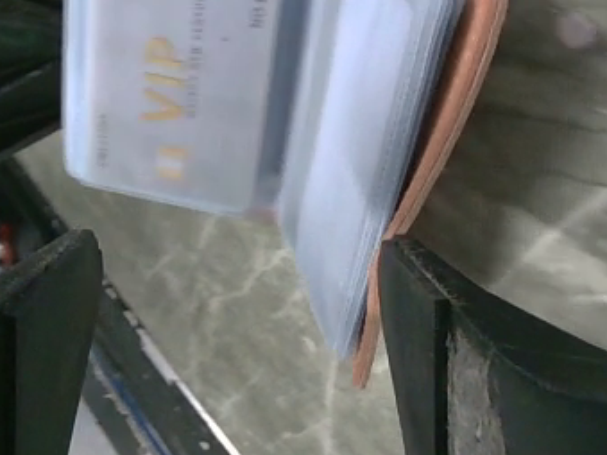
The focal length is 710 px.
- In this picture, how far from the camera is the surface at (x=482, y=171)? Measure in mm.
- 167 mm
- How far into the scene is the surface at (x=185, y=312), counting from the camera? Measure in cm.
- 31.6 cm
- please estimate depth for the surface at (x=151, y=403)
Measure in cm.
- 37.4 cm
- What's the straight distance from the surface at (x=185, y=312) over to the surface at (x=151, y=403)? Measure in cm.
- 8.4 cm
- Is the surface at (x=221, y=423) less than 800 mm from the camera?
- yes
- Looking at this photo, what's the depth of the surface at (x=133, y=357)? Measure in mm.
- 377 mm
